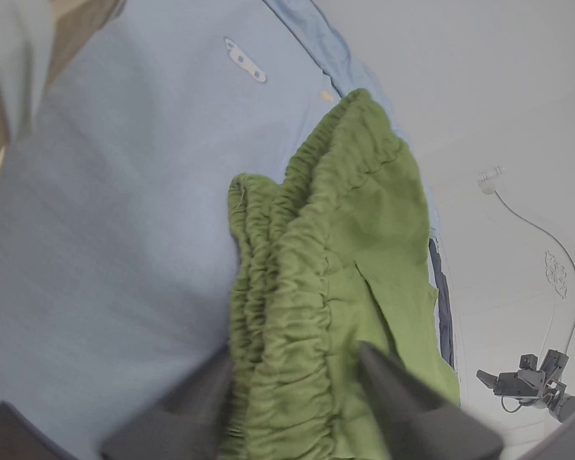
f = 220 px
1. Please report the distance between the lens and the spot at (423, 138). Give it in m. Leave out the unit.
1.423
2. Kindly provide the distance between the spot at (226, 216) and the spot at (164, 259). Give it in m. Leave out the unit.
0.033
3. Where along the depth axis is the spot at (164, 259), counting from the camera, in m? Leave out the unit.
0.066
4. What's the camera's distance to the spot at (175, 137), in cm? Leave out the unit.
8.3
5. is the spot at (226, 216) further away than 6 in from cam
nope
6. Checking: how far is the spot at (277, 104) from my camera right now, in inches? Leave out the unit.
6.6
